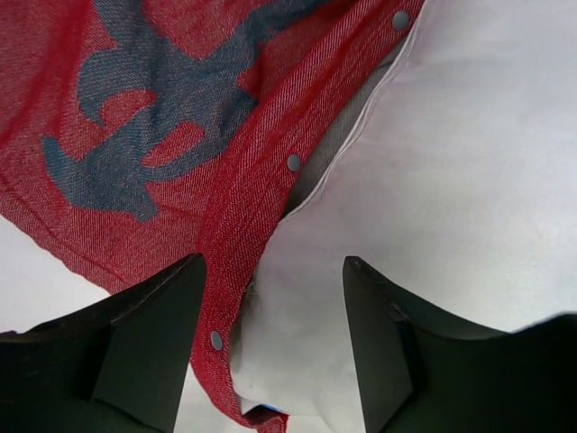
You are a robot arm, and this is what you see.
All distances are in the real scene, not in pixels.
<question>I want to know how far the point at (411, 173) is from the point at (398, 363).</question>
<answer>0.130m</answer>
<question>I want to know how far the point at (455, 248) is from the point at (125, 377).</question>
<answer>0.153m</answer>
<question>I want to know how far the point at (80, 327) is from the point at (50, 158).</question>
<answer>0.216m</answer>
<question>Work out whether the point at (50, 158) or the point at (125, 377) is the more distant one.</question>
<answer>the point at (50, 158)</answer>
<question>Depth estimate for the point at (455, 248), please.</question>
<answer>0.173m</answer>
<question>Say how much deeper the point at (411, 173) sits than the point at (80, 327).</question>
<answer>0.113m</answer>
